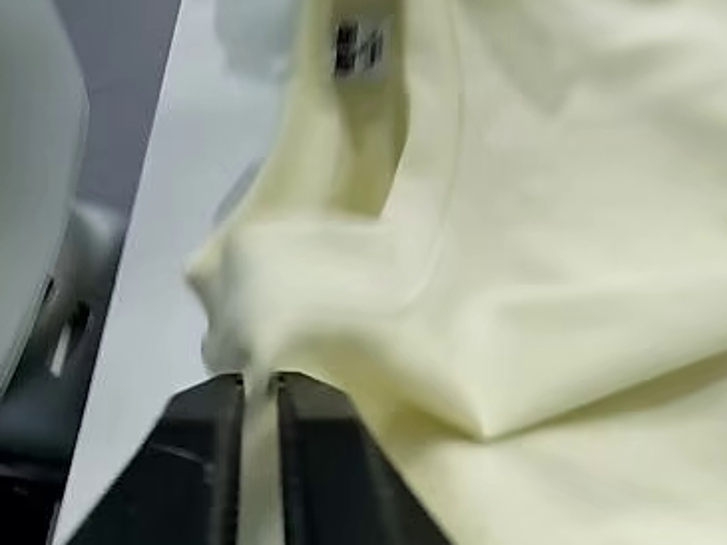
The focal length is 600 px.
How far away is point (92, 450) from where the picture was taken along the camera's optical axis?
0.166 meters

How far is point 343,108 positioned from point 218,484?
13.4cm

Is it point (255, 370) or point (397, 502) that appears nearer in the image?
point (397, 502)

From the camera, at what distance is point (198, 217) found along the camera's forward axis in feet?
0.668

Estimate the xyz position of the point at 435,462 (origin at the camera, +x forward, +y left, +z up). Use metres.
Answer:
(0.119, -0.014, -0.037)

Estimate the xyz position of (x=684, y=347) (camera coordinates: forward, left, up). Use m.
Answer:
(0.127, -0.061, -0.015)

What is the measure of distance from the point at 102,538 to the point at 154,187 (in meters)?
0.175

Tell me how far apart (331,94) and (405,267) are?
64mm

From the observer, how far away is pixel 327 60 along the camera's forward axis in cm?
18.7

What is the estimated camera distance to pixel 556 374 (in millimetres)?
124

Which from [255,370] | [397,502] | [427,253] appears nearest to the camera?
[397,502]

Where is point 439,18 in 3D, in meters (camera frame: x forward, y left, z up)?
(0.181, -0.019, 0.068)

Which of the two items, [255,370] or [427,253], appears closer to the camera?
[255,370]

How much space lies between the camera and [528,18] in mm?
181

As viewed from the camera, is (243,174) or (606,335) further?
(243,174)

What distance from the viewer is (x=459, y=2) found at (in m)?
0.186

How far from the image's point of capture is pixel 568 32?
178 millimetres

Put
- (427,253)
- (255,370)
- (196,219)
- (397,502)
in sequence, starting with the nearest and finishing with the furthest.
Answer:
(397,502), (255,370), (427,253), (196,219)

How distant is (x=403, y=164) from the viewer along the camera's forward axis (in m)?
0.162

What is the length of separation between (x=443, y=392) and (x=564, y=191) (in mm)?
63

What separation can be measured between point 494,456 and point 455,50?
11.2 centimetres

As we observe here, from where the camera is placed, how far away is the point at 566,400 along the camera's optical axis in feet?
0.404
